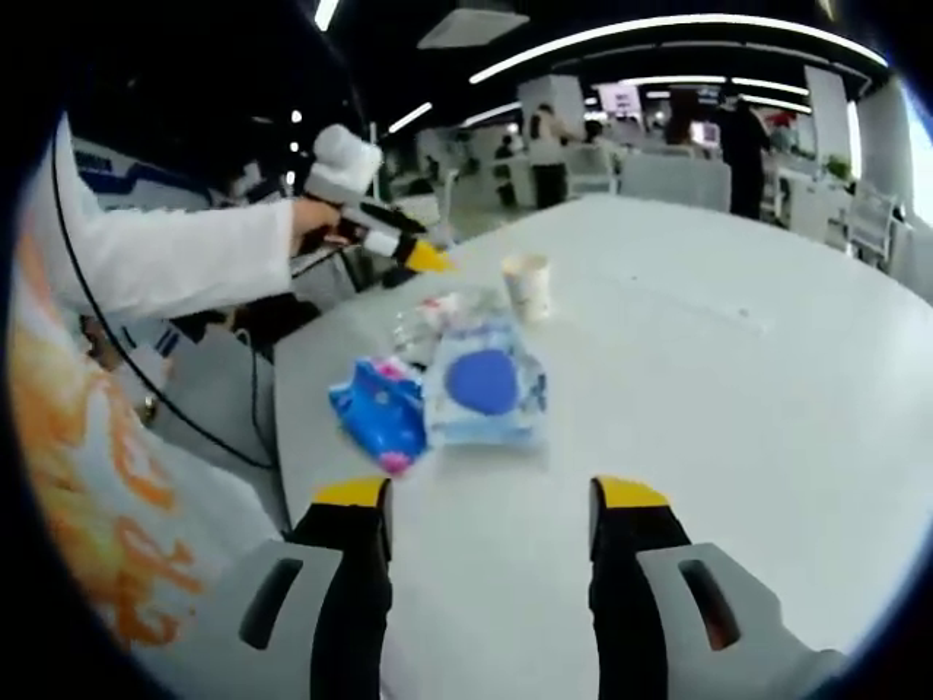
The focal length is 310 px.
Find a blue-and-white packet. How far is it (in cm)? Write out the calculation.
Position in the image: (486, 384)
Edges: (424, 376), (545, 376)
Size in the image = 545 - 424 = 121 px
Real size: about 13.1 cm
Distance = focal length * real size / size in the image = 310 * 13.1 / 121 = 33.6 cm
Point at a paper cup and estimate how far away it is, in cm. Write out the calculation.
Position in the image: (526, 285)
Edges: (507, 289), (549, 287)
Size in the image = sqrt((549 - 507)^2 + (289 - 287)^2) = 42 px
Real size: about 5.6 cm
Distance = focal length * real size / size in the image = 310 * 5.6 / 42 = 41.3 cm
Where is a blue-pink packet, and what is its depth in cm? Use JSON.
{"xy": [376, 413], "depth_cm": 30.2}
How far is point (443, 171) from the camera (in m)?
4.29
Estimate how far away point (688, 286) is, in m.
0.41
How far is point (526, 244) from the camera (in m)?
0.70
